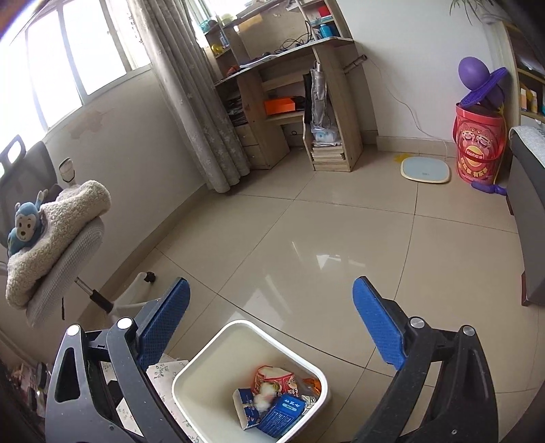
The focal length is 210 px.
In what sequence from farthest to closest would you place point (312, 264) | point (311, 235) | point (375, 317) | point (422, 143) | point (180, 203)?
point (180, 203)
point (422, 143)
point (311, 235)
point (312, 264)
point (375, 317)

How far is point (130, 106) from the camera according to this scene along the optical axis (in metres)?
0.950

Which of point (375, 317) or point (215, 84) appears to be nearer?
point (375, 317)

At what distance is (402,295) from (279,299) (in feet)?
1.288

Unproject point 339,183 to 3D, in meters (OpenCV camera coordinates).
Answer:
(0.340, -0.204, 1.031)

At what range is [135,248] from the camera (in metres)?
1.154

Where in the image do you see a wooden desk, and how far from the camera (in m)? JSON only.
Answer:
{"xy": [261, 122], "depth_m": 1.315}

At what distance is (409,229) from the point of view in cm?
65.1

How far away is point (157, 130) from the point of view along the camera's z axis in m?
1.135

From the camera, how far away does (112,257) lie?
40.68 inches

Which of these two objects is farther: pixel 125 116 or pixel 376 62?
pixel 125 116

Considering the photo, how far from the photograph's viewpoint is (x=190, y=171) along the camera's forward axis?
138.7cm

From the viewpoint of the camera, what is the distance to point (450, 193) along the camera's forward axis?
67.4 centimetres

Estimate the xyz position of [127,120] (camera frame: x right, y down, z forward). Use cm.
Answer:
(-90.5, -63.9, 96.3)

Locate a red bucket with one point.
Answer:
(479, 146)

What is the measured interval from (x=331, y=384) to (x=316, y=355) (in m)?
0.097

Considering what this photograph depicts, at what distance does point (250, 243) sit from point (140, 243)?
0.812 metres

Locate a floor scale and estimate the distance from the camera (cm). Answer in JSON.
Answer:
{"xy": [425, 170], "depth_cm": 82.8}

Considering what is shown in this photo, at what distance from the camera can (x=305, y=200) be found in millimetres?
1023

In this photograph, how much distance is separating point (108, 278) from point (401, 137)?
1993mm
